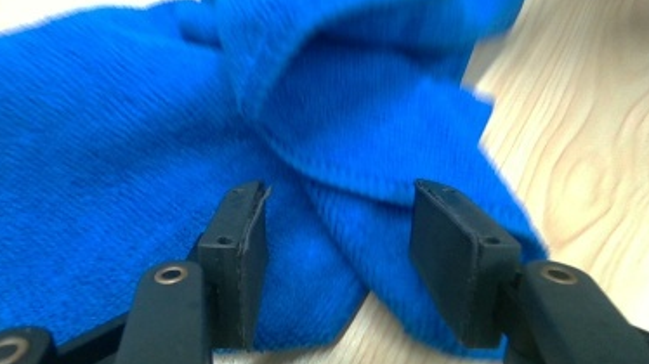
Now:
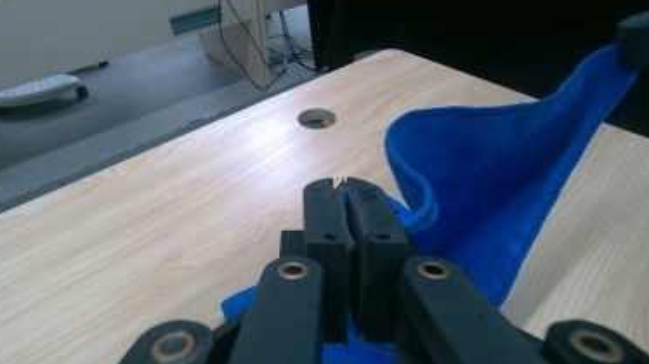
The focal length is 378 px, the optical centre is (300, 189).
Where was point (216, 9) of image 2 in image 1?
out of view
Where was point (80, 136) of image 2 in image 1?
out of view
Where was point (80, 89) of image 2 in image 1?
out of view
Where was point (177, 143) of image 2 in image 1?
out of view
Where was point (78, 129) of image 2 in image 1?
out of view
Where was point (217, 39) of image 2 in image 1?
out of view
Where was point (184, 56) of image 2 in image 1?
out of view
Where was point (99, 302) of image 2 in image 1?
out of view
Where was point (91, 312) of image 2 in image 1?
out of view
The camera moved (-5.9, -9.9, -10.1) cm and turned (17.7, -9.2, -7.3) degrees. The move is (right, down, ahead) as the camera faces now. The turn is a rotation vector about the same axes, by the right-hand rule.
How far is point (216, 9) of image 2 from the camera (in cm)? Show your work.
Match in image 1: out of view, so can't triangulate
Depth by eye: about 146.3 cm
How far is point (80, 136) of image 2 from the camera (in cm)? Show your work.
Match in image 1: out of view, so can't triangulate
Depth by eye: about 151.0 cm
